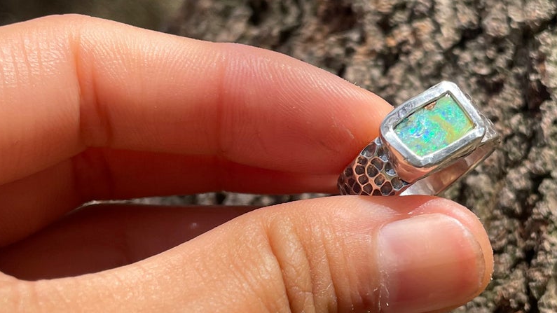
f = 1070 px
Width across the bezel setting, please. No need to be exact. Say it as you would aloud.

One centimetre

Estimate the distance between the camera and the bezel setting. No need to be exact. Say it as you would aloud.

Thirteen centimetres

Give me the depth of the silver ring. No need to be exact. Say it as you would aloud.

Thirteen centimetres

